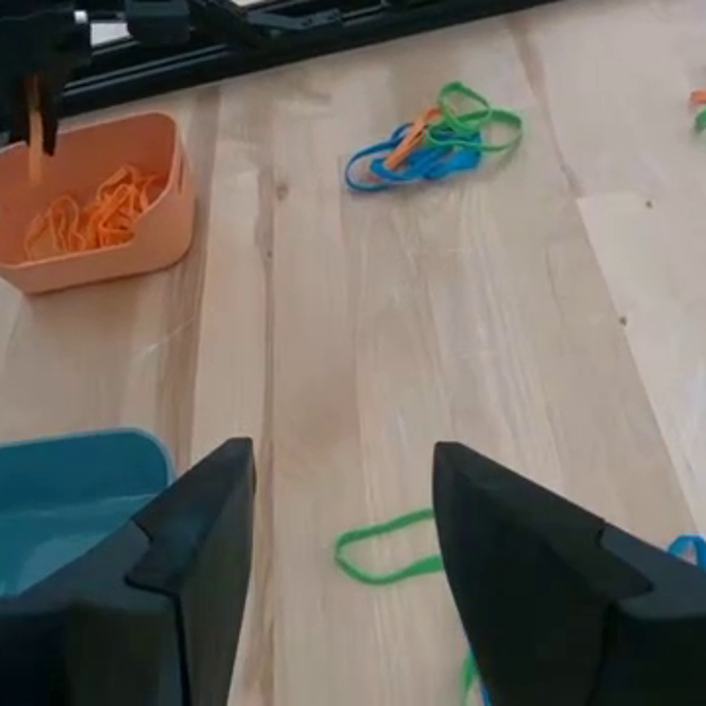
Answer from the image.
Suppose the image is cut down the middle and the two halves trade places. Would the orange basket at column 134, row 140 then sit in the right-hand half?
yes
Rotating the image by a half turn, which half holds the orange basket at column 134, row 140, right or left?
right
